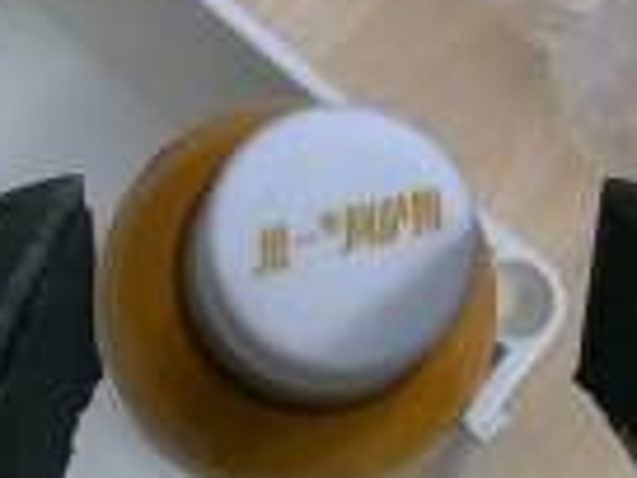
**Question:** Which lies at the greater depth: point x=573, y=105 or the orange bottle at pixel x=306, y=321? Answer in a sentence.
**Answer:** Between the orange bottle at pixel x=306, y=321 and point x=573, y=105, the one that lies farther from the camera is point x=573, y=105.

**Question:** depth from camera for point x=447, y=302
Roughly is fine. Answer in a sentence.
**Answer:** The distance from the camera to point x=447, y=302 is 110 mm.

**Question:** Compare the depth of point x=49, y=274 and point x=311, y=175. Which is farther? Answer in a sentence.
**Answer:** Between point x=49, y=274 and point x=311, y=175, the one lying at greater depth is point x=311, y=175.

